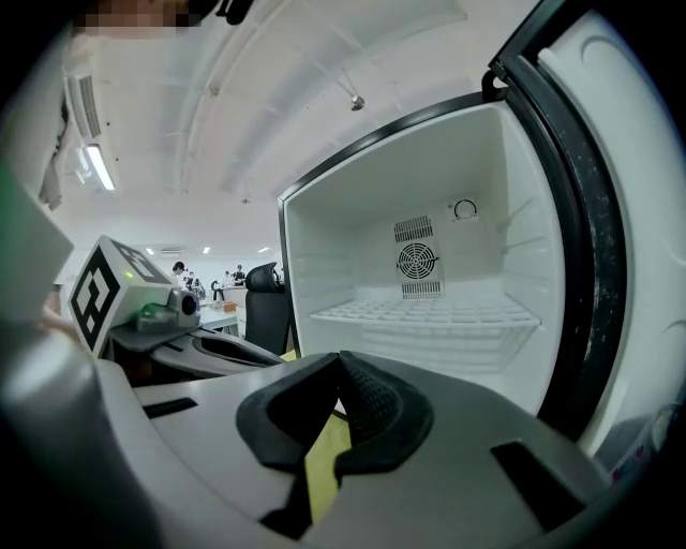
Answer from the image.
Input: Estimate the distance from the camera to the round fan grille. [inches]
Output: 13.5 inches.
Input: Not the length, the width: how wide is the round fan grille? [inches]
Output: 3.3 inches.
